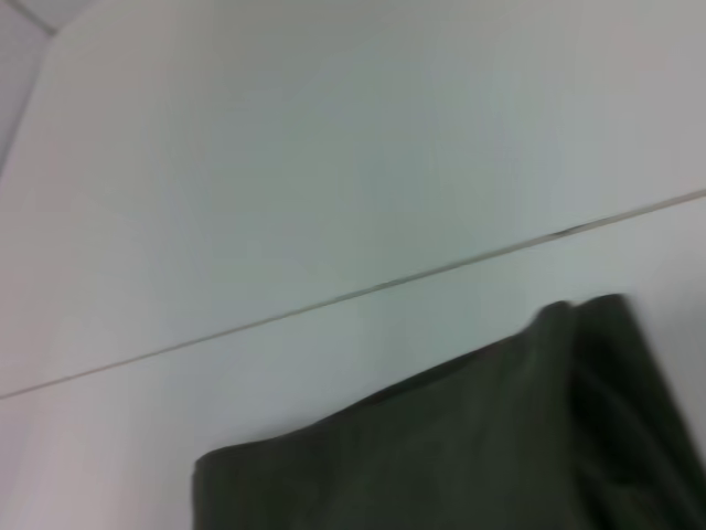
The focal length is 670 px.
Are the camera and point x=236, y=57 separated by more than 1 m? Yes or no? no
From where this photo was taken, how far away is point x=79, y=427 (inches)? Depth: 20.1 in.
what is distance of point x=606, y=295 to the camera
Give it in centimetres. Depth: 31.4 cm.
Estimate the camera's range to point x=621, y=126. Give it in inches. The camera is 13.9 in from point x=621, y=126.
